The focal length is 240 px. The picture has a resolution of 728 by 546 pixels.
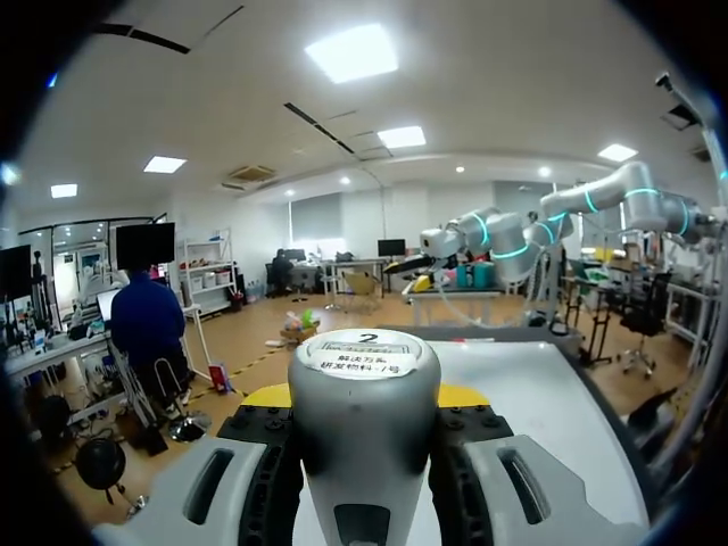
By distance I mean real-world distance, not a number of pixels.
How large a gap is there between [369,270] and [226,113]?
4151mm

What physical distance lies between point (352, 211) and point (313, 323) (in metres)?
3.282

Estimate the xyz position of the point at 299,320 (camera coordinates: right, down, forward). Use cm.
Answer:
(-81.0, 44.2, 267.7)

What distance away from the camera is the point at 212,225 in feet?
13.318

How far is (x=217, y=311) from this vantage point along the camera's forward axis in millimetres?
4165

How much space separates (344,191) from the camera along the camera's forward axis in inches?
208.29

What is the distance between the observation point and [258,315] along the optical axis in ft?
12.971

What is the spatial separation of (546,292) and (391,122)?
2612 mm

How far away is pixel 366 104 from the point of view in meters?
2.065

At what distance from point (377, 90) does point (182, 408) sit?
10.271 ft

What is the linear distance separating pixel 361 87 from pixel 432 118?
1091 millimetres

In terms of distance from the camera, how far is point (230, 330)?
3.172 meters

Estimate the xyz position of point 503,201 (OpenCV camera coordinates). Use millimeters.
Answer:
(2835, -1703, 4363)

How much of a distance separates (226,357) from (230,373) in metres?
0.421

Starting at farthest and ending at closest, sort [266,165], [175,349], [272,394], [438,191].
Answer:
[438,191] > [266,165] > [175,349] > [272,394]

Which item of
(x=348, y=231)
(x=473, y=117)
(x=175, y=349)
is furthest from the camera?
(x=348, y=231)

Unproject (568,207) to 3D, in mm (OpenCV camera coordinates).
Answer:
(681, -256, 589)

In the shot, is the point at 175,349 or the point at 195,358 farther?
the point at 195,358

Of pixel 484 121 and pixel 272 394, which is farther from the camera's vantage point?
pixel 484 121

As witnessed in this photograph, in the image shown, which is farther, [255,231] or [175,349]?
[255,231]

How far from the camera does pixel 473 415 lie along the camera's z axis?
69mm

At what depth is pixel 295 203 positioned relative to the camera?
18.352ft

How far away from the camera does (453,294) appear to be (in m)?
1.558
